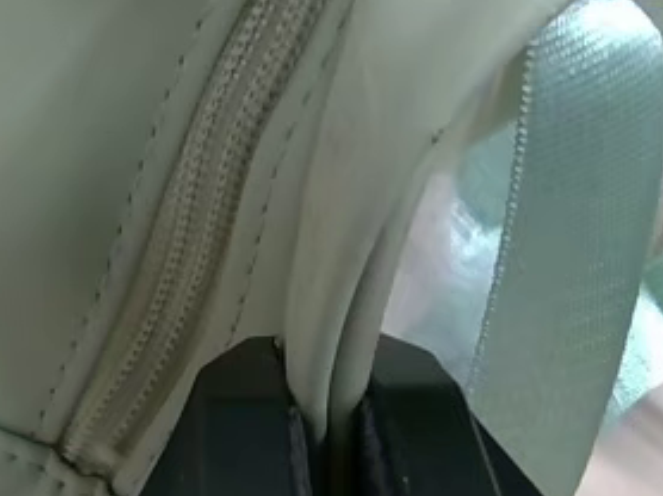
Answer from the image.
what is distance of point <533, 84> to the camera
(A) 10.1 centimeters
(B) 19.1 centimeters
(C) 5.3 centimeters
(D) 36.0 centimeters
A

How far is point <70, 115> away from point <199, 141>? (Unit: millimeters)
15 millimeters

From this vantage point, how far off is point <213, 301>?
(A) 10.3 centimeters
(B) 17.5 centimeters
A

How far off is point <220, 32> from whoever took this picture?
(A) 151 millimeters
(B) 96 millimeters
B

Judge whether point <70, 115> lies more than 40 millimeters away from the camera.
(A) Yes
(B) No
A

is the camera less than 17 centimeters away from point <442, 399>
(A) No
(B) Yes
B

